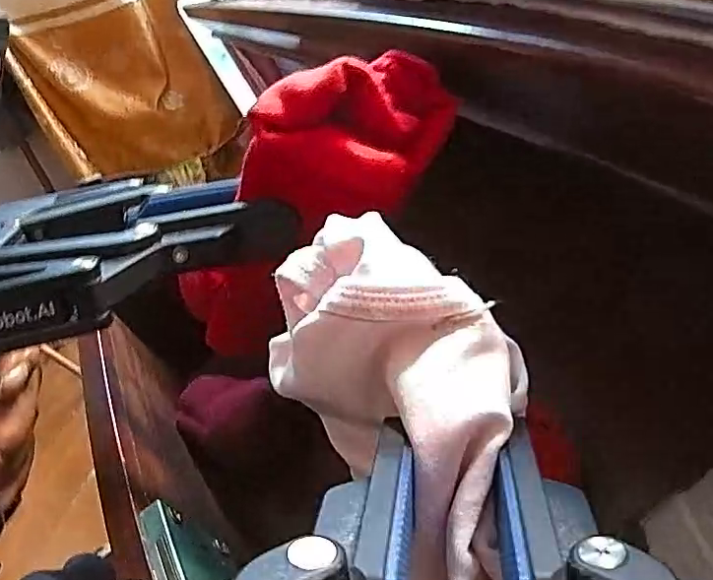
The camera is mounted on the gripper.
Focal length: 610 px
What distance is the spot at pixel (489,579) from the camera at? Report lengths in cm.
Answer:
10.1 centimetres.
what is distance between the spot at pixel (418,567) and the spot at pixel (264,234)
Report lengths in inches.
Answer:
4.6 inches.
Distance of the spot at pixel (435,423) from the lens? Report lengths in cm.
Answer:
10.7 centimetres.
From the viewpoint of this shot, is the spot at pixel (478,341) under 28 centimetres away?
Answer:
Yes.
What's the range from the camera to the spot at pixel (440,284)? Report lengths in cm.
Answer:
11.5 centimetres.
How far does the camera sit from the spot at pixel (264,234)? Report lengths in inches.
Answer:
7.6 inches.
